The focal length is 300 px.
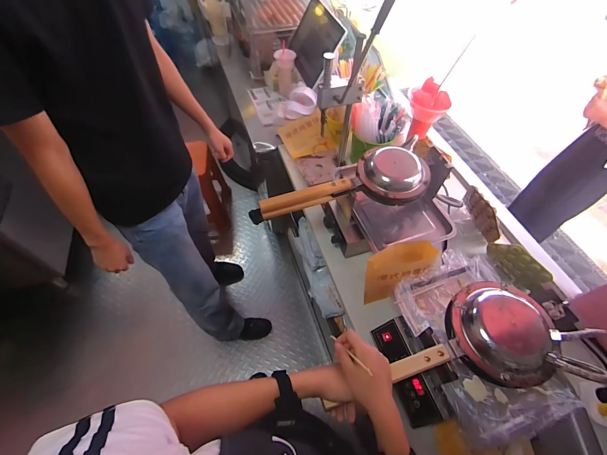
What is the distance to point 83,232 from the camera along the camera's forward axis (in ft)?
2.391

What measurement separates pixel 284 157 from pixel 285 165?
0.134 ft

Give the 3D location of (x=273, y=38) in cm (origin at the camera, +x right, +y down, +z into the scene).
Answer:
(-13.9, -87.1, 136.2)

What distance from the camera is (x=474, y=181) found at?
109.3 cm

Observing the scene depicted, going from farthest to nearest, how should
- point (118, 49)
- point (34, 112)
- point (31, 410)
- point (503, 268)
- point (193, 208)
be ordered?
point (31, 410) → point (193, 208) → point (503, 268) → point (118, 49) → point (34, 112)

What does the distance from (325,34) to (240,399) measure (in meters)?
1.388

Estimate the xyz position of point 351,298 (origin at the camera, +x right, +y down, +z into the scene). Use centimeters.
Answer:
(13.6, 20.0, 83.2)

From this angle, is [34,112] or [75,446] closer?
[75,446]

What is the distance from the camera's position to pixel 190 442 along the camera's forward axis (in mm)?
369

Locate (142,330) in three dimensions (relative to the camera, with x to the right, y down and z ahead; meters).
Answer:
(-0.865, 0.555, 1.592)

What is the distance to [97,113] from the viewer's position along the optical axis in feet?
2.031

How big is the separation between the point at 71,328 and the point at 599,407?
208.2 centimetres

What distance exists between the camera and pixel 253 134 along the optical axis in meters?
1.262

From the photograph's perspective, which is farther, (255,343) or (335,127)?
(255,343)

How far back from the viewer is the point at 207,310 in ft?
3.849

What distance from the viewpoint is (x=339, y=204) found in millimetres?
888

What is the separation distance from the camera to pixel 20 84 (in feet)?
1.666

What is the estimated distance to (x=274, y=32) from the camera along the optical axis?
134.3 centimetres

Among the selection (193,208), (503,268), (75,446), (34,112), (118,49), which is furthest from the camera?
(193,208)

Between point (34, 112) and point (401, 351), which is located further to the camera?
point (401, 351)

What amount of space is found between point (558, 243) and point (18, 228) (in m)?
3.060

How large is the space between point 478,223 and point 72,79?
106.9 cm

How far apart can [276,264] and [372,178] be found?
3.505 feet
